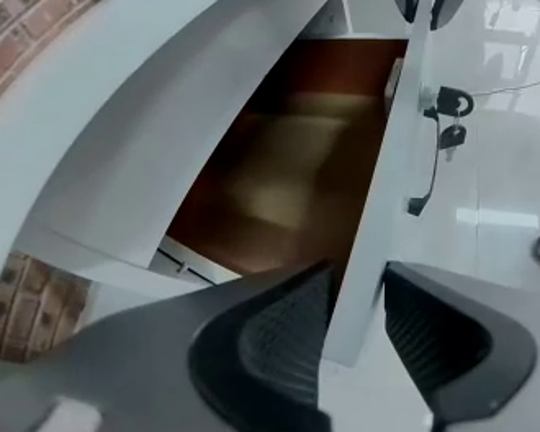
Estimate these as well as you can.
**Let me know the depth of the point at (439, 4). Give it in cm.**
11.5 centimeters

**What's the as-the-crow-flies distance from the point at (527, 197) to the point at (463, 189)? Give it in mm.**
213 millimeters

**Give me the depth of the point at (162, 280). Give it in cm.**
15.8 centimeters

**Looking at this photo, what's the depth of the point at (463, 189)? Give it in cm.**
60.0 centimeters

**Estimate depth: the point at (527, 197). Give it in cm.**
48.9 centimeters

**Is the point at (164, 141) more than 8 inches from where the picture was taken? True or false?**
false

